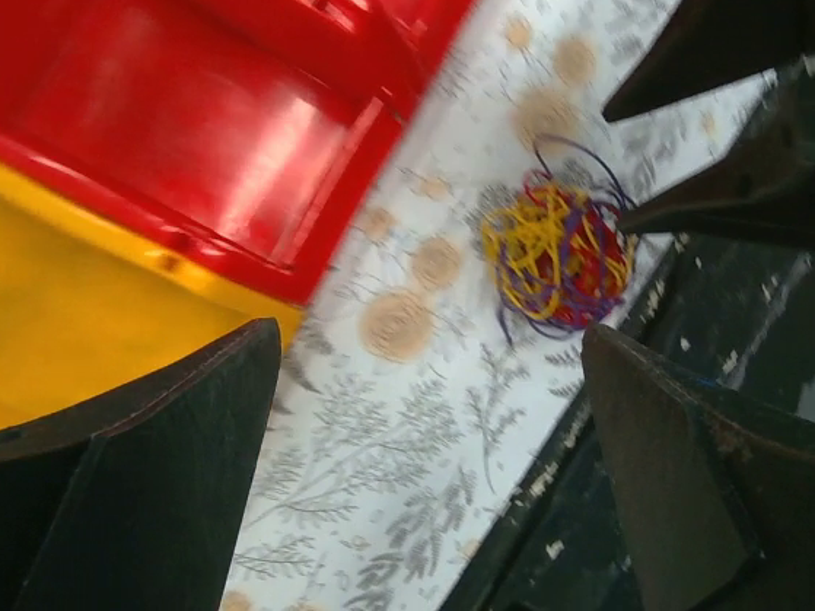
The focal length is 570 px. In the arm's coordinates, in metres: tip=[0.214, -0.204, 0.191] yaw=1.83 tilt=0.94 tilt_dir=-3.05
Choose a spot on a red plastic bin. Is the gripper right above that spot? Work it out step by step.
Red plastic bin: pixel (193, 79)
Going straight down, the gripper lands at: (364, 311)
Gap right in the picture: about -0.091 m
Gap up in the picture: about 0.119 m
Picture right, in the arm's axes = (cos(yaw), sin(yaw)) = (cos(1.83), sin(1.83)) = (-0.256, 0.967)
Picture up, in the arm's axes = (-sin(yaw), cos(yaw)) = (-0.967, -0.256)
Move = gap right * picture right + gap up * picture up = -0.091 * (-0.256, 0.967) + 0.119 * (-0.967, -0.256) = (-0.092, -0.118) m
Target = tip + move = (0.214, -0.204) + (-0.092, -0.118) = (0.122, -0.322) m
Distance to move = sqrt((-0.092)^2 + (-0.118)^2) = 0.150 m
Lined up (within 0.02 m)? 0.150 >= 0.02, so no
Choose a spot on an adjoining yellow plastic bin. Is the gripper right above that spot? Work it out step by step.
Adjoining yellow plastic bin: pixel (83, 315)
Going straight down, the gripper lands at: (364, 311)
Gap right in the picture: about -0.141 m
Gap up in the picture: about -0.002 m
Picture right, in the arm's axes = (cos(yaw), sin(yaw)) = (cos(1.83), sin(1.83)) = (-0.256, 0.967)
Picture up, in the arm's axes = (-sin(yaw), cos(yaw)) = (-0.967, -0.256)
Move = gap right * picture right + gap up * picture up = -0.141 * (-0.256, 0.967) + (-0.002) * (-0.967, -0.256) = (0.038, -0.136) m
Target = tip + move = (0.214, -0.204) + (0.038, -0.136) = (0.252, -0.340) m
Distance to move = sqrt(0.038^2 + (-0.136)^2) = 0.141 m
Lined up (within 0.02 m)? 0.141 >= 0.02, so no
